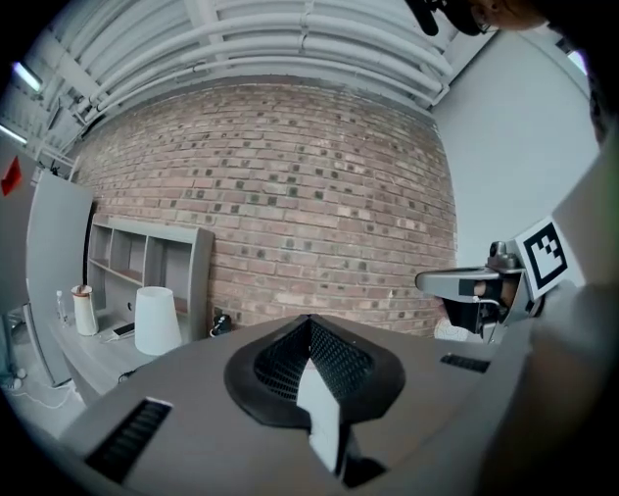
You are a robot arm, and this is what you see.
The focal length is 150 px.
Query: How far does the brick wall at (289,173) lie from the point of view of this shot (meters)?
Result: 0.632 meters
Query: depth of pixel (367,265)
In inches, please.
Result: 25.3 inches
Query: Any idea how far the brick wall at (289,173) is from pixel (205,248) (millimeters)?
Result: 485 millimeters
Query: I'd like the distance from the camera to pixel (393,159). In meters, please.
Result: 0.699 meters
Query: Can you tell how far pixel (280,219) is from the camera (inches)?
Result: 24.3 inches
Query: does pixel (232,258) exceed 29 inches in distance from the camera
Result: Nope
